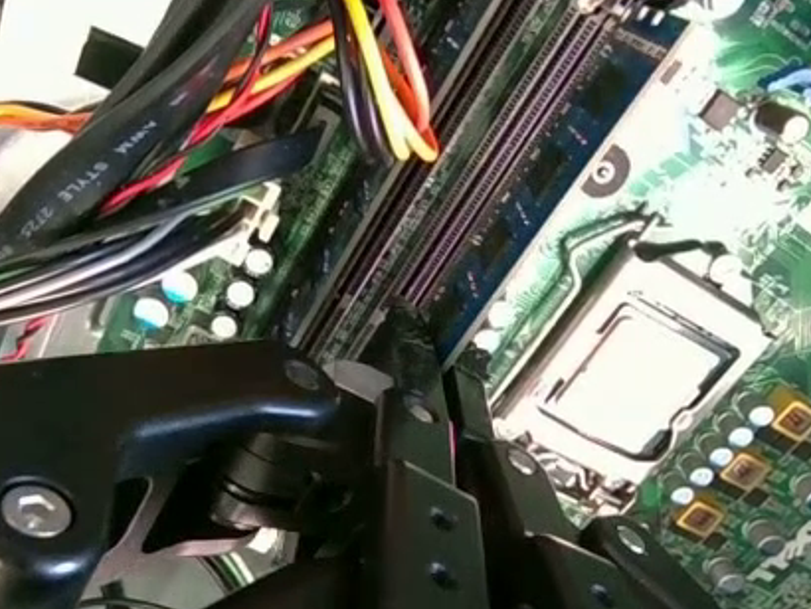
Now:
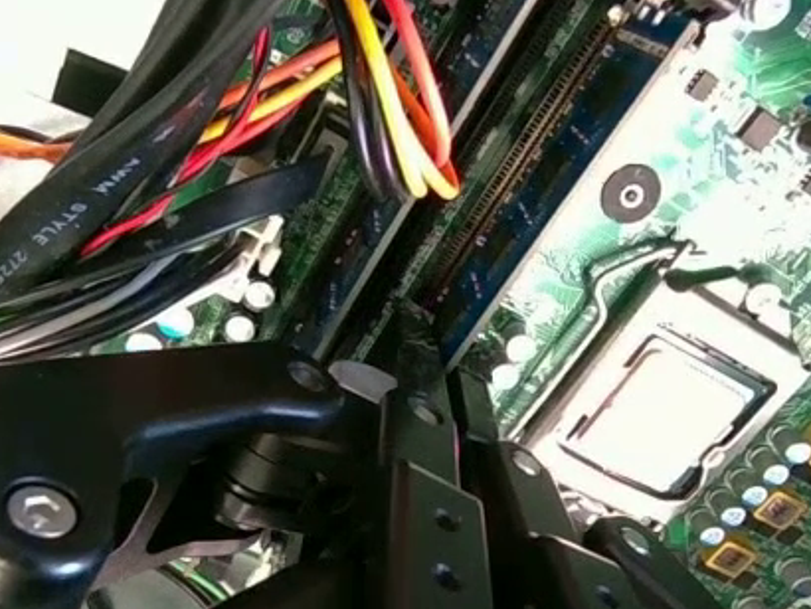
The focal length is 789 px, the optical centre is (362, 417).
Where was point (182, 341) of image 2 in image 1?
[186, 308]
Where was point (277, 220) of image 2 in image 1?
[276, 189]
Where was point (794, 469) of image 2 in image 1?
[758, 432]
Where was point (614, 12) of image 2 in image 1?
[583, 1]
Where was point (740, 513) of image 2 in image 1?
[708, 473]
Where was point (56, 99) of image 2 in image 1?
[79, 73]
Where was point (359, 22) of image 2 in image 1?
[350, 3]
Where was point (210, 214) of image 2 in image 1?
[216, 176]
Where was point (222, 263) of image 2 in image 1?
[225, 227]
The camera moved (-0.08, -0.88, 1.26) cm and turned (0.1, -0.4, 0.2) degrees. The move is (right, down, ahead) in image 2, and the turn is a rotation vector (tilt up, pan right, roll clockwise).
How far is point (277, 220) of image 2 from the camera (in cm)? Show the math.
In image 1: (276, 189)
Lens distortion: small
Without the rotation = (276, 189) rotated by (-0.1, 0.4, -0.2) degrees = (281, 191)
Disparity in y = 191 − 220 = -29 px
Pixels from centre = 191 − 417 = -226 px
Depth = (focal length × move down − pixels from centre × move ahead) / disparity = (789 × (-0.88) − (-226) × 1.26) / (-29) = (-694.32 − (-284.76)) / (-29) = -409.56 / (-29) = 14.1 cm
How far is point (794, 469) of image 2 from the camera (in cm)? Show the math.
In image 1: (758, 432)
Lens distortion: small
Without the rotation = (758, 432) rotated by (-0.1, 0.4, -0.2) degrees = (765, 432)
Disparity in y = 432 − 469 = -37 px
Pixels from centre = 432 − 417 = 15 px
Depth = (focal length × move down − pixels from centre × move ahead) / disparity = (789 × (-0.88) − 15 × 1.26) / (-37) = (-694.32 − 18.9) / (-37) = -713.22 / (-37) = 19.3 cm
